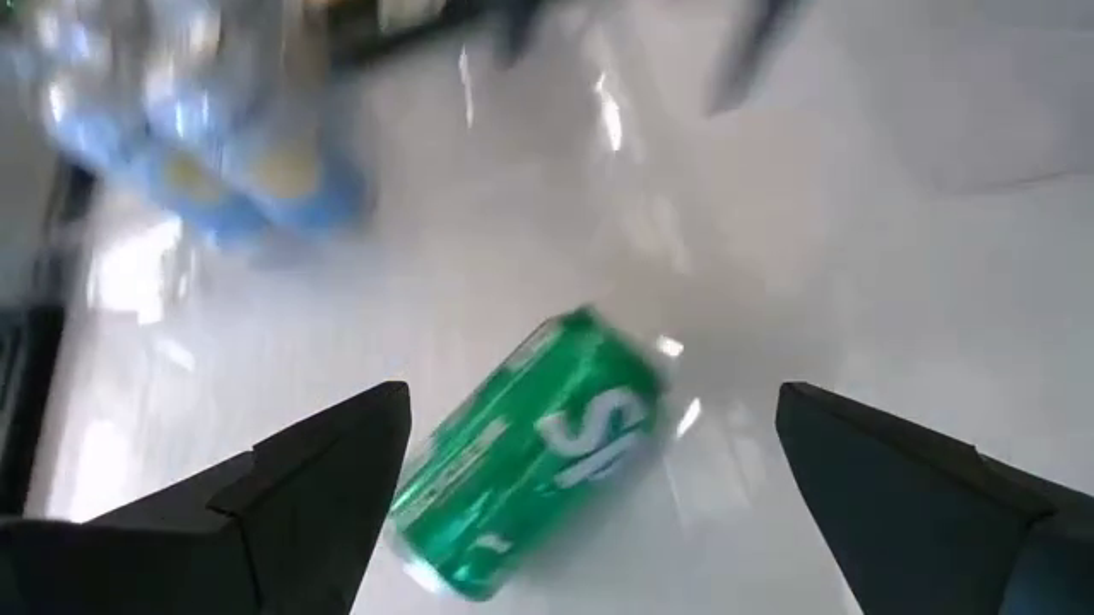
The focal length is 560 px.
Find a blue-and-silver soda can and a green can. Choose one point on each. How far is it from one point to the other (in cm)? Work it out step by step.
Blue-and-silver soda can: at (93, 118), depth ≈ 28.0 cm
Green can: at (552, 426), depth ≈ 20.9 cm
Offset across the image ≈ 27.4 cm
Depth offset = 28.0 - 20.9 = 7.1 cm
Straight-line distance = √(offset across the image² + depth offset²) = √(27.4² + 7.1²) = 28.3 cm
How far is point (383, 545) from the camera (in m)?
0.274
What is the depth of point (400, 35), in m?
0.410
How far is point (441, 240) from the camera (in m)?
0.340
